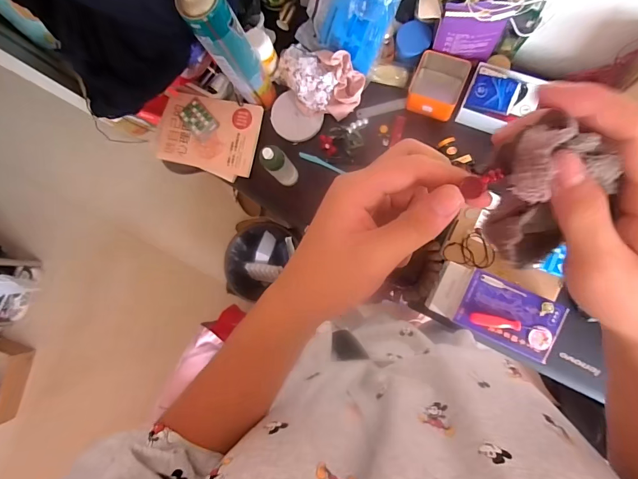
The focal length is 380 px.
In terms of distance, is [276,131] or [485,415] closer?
[485,415]

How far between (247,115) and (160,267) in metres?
1.541

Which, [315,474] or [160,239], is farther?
[160,239]

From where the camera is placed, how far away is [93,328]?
1894 millimetres

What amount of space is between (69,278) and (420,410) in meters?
1.944

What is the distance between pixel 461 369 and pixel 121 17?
69.1 centimetres

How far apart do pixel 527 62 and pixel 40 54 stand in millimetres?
1759

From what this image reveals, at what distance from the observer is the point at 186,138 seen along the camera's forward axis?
0.804 m

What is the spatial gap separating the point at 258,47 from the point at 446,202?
627 millimetres

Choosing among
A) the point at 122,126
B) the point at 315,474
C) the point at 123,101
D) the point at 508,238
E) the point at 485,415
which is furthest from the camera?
the point at 122,126

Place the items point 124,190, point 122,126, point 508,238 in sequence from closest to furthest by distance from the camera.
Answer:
point 508,238
point 122,126
point 124,190

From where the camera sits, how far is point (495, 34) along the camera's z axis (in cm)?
63.1

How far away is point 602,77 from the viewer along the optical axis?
0.650m

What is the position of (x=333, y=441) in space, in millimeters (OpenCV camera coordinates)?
(10, 141, 265)

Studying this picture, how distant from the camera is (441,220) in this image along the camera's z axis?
0.207 metres

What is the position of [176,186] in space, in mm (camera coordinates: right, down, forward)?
(-754, -280, 2001)

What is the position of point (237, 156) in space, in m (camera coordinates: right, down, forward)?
(-0.167, -0.171, 0.783)

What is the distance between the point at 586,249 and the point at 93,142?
2063 mm

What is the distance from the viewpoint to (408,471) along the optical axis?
0.223 metres

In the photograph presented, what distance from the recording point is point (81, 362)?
1864 millimetres

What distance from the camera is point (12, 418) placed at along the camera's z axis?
1.646 metres

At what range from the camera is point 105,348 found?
6.387 feet

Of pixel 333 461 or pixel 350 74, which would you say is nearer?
pixel 333 461
